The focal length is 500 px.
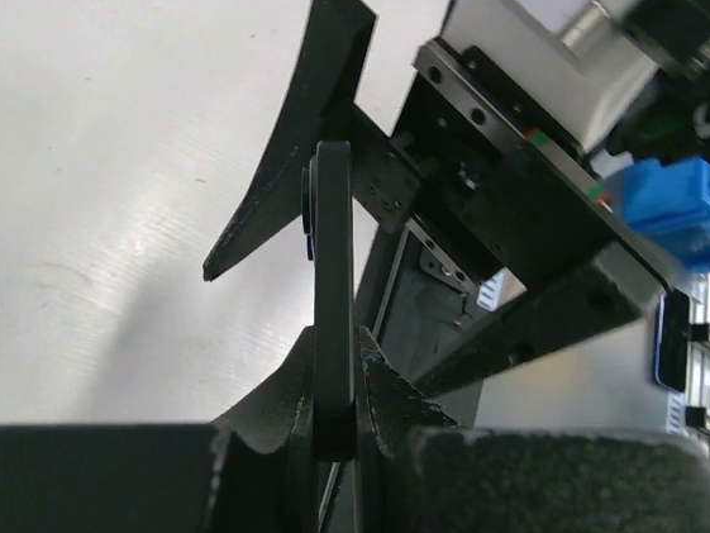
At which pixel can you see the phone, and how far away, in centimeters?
(672, 341), 70.5 centimeters

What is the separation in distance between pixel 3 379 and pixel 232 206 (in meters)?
0.204

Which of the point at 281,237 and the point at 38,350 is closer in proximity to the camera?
the point at 38,350

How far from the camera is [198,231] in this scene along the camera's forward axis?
396 mm

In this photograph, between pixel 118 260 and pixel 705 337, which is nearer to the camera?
pixel 118 260

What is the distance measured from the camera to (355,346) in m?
0.109

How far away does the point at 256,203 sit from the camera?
20.1 cm

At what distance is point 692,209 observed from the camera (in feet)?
2.062

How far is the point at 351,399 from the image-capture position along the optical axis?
0.096 meters

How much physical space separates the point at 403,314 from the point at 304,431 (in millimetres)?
410

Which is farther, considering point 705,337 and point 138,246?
point 705,337

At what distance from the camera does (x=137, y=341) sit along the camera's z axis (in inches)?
14.03

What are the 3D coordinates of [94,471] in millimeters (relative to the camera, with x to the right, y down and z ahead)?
(-17, 13, 31)

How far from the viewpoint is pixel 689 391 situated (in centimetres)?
72.9

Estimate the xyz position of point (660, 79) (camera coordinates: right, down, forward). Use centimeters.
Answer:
(11.0, -6.7, 18.1)

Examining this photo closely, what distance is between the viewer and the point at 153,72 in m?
0.402

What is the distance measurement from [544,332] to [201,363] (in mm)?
282

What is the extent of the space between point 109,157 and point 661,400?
2.408 feet
